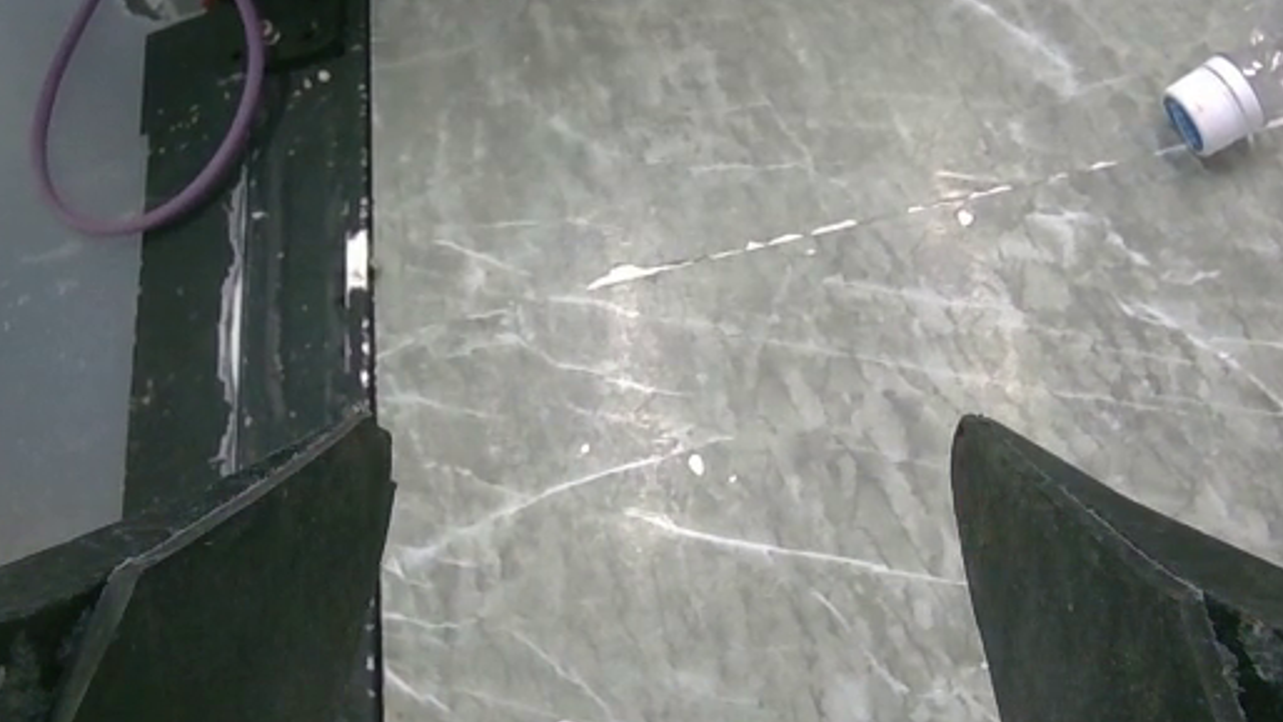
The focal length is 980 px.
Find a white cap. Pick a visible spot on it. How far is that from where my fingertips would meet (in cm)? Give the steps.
Where the fingertips would meet: at (667, 441), depth: about 14.9 cm
White cap: at (1214, 106), depth: about 35.0 cm
Forward = object depth - fingertip depth = 35.0 - 14.9 = 20.1 cm
Right of the fingertips: about 18.9 cm
Down from the fingertips: about -9.5 cm
Straight-line distance = sqrt(forward^2 + right^2 + down^2) = sqrt(20.1^2 + 18.9^2 + (-9.5)^2) = 29.2 cm
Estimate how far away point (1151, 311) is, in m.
0.357
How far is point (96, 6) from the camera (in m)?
0.539
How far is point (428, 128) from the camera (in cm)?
46.1
